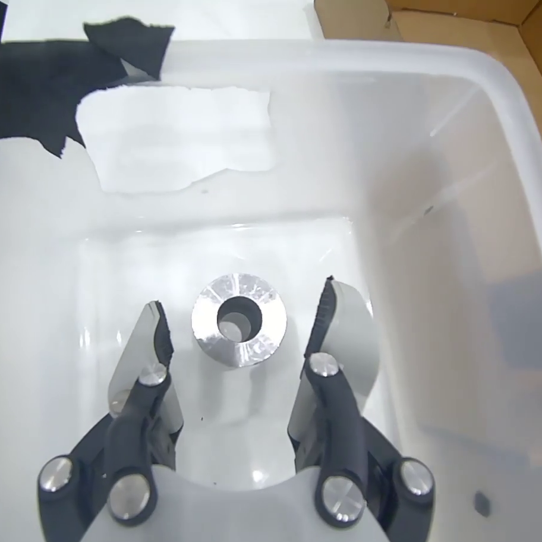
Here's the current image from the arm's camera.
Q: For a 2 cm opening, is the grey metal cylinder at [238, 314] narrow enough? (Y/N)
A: N
